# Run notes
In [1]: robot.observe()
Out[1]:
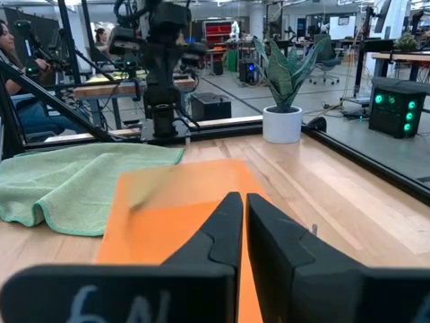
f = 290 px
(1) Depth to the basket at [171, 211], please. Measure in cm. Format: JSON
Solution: {"result_cm": 46.7}
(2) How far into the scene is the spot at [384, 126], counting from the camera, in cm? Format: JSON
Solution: {"result_cm": 370.5}
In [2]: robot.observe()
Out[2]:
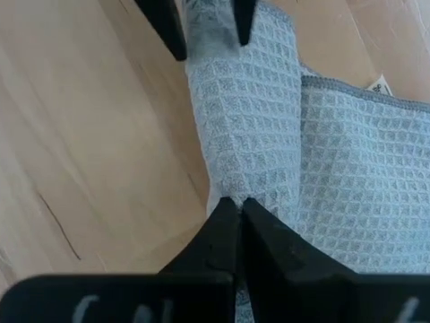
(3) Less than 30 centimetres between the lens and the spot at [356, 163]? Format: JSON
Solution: {"result": true}
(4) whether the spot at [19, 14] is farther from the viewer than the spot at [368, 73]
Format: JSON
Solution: {"result": false}
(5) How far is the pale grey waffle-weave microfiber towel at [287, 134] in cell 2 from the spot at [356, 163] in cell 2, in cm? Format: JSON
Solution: {"result_cm": 5.6}
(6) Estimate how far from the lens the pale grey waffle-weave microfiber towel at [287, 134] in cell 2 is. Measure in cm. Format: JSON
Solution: {"result_cm": 13.4}
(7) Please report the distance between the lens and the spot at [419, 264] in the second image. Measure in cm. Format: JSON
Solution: {"result_cm": 17.6}
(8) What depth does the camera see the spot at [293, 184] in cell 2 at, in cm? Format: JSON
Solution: {"result_cm": 12.7}
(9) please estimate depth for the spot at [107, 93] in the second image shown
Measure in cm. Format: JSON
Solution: {"result_cm": 15.1}
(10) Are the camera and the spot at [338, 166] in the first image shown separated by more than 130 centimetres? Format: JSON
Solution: {"result": false}
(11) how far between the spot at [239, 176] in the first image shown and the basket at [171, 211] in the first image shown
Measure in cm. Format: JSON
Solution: {"result_cm": 12.3}
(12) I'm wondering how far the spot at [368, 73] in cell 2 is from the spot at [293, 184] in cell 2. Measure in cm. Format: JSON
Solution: {"result_cm": 11.3}
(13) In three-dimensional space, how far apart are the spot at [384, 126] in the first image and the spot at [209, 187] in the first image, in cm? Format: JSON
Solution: {"result_cm": 393.6}
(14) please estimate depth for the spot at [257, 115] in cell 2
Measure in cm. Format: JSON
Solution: {"result_cm": 12.1}
